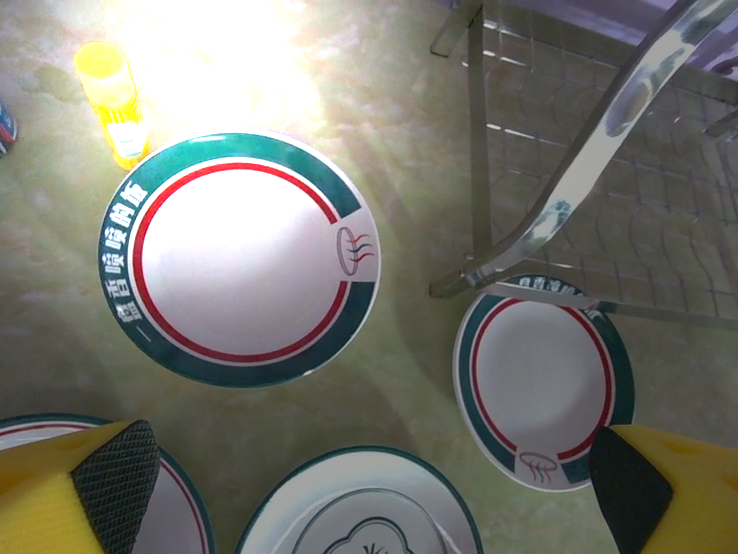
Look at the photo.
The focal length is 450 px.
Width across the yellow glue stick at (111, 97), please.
Around 0.027 m, I'd say.
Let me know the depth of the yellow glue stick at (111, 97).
The yellow glue stick at (111, 97) sits about 0.267 m away.
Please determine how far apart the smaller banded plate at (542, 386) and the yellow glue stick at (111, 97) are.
0.388 m or so.
